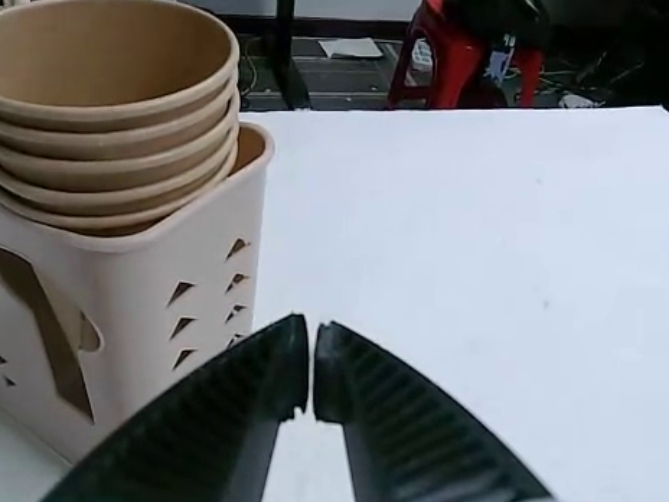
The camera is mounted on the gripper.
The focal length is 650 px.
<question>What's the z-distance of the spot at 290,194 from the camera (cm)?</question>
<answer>42.3 cm</answer>
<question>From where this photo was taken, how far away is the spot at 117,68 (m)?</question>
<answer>0.203 m</answer>
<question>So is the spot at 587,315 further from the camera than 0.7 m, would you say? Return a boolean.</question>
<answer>False</answer>
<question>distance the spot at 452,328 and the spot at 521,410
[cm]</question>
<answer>5.5 cm</answer>
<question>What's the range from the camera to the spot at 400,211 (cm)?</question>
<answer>41.7 cm</answer>
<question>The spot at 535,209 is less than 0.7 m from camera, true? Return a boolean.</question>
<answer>True</answer>
